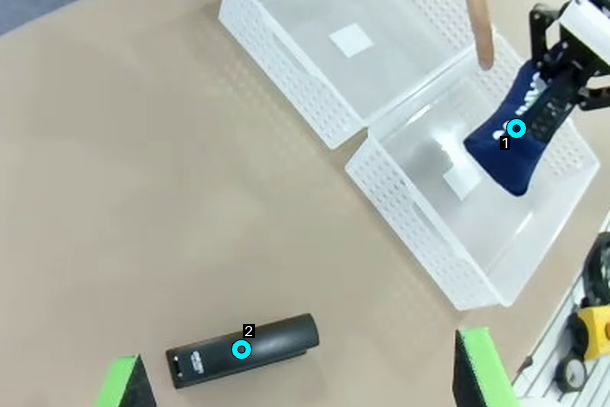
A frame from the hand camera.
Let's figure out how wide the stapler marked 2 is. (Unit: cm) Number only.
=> 3.1
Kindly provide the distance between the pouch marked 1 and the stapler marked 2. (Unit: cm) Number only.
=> 30.2
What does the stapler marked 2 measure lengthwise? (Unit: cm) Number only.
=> 12.0
